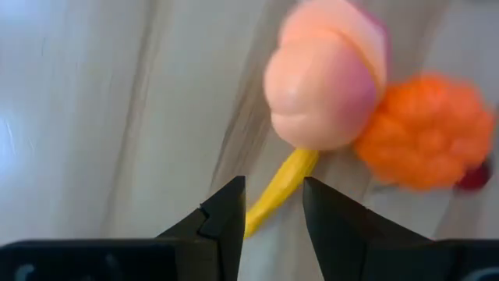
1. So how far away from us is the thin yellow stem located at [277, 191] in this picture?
13.5 cm.
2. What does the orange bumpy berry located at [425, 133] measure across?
4.6 cm.
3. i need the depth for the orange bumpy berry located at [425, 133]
9.9 cm.
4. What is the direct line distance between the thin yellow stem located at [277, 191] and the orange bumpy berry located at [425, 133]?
7.2 cm.
